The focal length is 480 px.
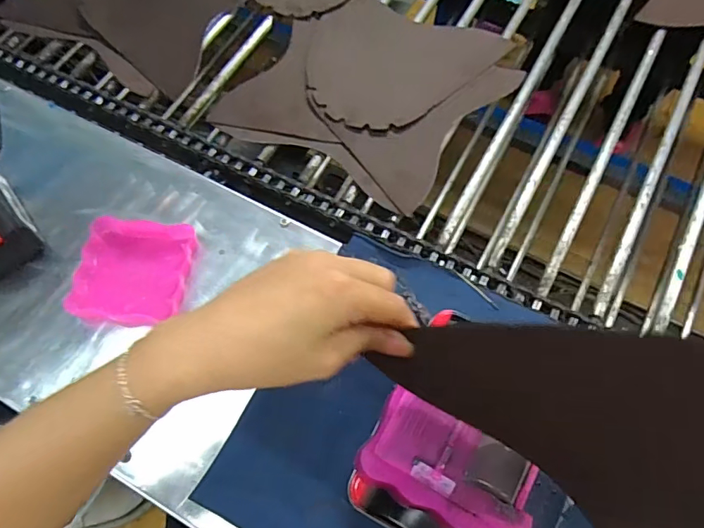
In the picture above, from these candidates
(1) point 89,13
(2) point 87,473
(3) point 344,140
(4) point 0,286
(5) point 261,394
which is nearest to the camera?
(2) point 87,473

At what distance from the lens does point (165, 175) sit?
20.95 inches

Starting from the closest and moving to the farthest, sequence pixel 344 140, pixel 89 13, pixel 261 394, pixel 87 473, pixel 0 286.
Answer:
1. pixel 87 473
2. pixel 261 394
3. pixel 0 286
4. pixel 344 140
5. pixel 89 13

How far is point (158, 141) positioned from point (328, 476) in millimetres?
431

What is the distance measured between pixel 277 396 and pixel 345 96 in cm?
37.9

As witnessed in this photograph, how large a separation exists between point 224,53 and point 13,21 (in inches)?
12.01

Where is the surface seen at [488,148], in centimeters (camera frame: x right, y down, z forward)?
(15.5, -13.0, 58.2)

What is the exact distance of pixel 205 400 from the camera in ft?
2.50

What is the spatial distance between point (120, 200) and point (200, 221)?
3.62 inches

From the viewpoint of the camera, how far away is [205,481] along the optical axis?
0.38 m

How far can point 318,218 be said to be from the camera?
0.54 m

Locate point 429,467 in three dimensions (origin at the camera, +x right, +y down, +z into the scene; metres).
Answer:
(0.047, 0.124, 0.282)

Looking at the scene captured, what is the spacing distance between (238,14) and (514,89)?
1.213 feet

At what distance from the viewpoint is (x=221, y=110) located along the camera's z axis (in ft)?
2.00

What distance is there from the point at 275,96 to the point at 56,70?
0.29 meters

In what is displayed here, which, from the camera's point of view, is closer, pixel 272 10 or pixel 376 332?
pixel 376 332

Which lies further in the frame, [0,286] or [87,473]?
[0,286]

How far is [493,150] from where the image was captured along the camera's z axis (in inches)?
23.12

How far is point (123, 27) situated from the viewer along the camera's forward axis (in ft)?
2.15

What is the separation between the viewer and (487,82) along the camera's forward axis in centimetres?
63.1

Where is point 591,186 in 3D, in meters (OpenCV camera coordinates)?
(0.265, -0.082, 0.562)

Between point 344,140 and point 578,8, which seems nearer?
point 344,140

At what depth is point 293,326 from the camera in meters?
0.23
